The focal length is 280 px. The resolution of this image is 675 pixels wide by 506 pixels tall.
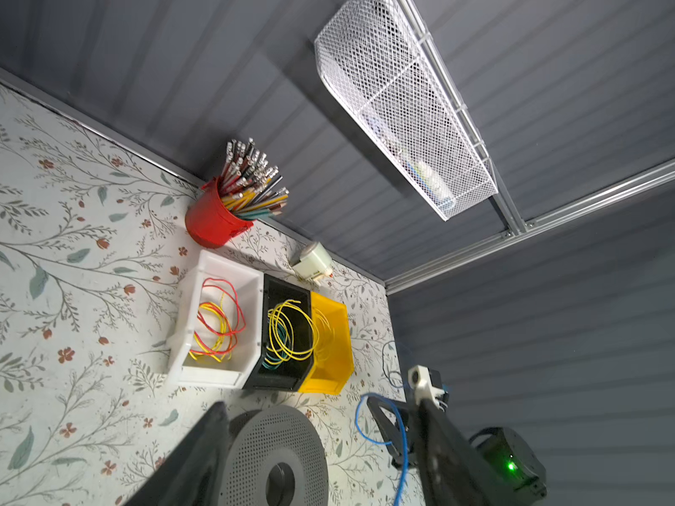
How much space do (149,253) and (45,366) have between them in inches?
7.37

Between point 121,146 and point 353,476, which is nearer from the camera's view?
point 121,146

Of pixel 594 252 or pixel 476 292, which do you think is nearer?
pixel 594 252

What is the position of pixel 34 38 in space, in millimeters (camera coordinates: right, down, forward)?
(-431, -285, 378)

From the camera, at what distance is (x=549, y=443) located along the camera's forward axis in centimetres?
69.6

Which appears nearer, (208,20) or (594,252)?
(208,20)

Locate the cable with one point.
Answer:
[358,421]

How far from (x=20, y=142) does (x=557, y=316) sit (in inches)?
44.08

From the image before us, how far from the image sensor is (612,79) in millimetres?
527

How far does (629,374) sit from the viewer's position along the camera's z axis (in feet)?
2.145

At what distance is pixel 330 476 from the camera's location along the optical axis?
1.827 feet

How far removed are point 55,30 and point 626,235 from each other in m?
1.178

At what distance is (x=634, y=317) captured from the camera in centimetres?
67.8

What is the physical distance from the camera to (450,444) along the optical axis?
7.4 centimetres

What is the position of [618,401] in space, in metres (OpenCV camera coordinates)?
(0.605, 0.300, 0.650)

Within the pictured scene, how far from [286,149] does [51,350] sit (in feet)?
1.528

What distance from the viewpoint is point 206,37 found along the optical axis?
15.89 inches

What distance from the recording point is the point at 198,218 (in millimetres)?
496
